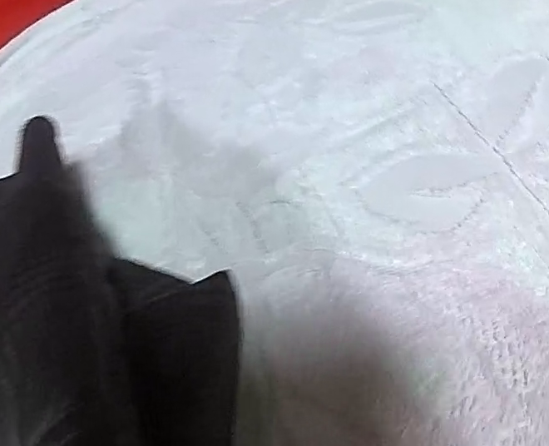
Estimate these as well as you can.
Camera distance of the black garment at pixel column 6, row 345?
~5.2 inches

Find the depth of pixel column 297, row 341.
~6.4 inches

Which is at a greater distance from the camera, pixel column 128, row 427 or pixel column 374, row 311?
pixel column 374, row 311

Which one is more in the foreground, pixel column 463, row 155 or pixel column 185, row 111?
pixel column 463, row 155

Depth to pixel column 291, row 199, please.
~8.1 inches

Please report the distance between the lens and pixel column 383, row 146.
~8.1 inches

